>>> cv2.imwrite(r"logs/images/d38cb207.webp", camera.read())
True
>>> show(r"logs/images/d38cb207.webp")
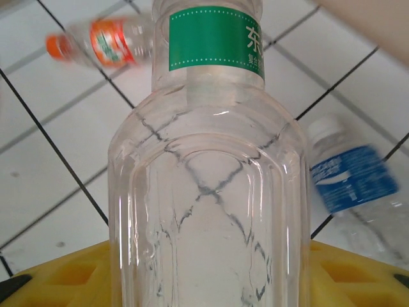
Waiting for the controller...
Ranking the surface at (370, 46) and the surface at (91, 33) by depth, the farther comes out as the surface at (370, 46).
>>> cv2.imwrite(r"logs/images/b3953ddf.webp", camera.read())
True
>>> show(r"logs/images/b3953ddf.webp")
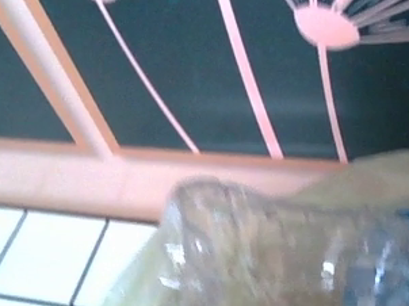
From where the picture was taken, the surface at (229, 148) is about 451mm away.
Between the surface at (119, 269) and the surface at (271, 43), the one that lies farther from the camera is the surface at (119, 269).
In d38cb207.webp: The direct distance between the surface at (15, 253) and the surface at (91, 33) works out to 248mm.
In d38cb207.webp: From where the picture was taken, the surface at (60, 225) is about 262mm away.
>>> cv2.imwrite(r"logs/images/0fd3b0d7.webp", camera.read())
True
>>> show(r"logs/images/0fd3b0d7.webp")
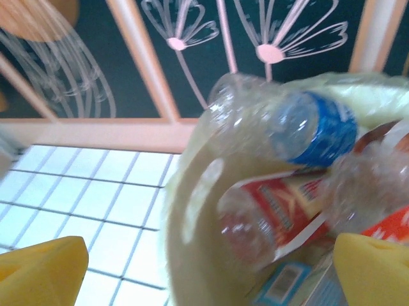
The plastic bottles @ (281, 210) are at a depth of 188mm.
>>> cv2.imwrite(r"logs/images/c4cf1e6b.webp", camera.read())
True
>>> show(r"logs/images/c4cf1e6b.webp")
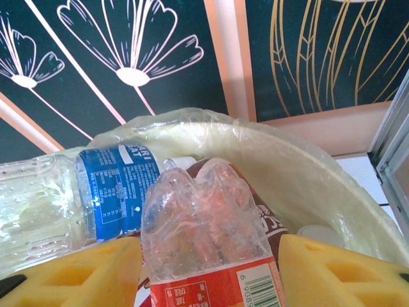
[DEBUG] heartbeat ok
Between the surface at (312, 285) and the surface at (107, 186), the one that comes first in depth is the surface at (312, 285).
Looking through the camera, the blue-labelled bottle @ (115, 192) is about 155mm away.
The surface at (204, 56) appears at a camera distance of 319mm.
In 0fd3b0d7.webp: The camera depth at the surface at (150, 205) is 557mm.
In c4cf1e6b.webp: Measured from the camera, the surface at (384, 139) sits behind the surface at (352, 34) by 136mm.
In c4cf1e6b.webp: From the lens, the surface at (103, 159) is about 162mm away.
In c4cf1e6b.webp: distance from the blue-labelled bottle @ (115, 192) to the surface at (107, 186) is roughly 7mm
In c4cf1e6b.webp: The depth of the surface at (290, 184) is 168mm.
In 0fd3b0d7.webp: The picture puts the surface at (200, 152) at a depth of 221mm.
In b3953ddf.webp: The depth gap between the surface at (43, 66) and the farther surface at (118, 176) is 97mm.
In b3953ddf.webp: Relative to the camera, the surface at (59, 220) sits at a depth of 603mm.
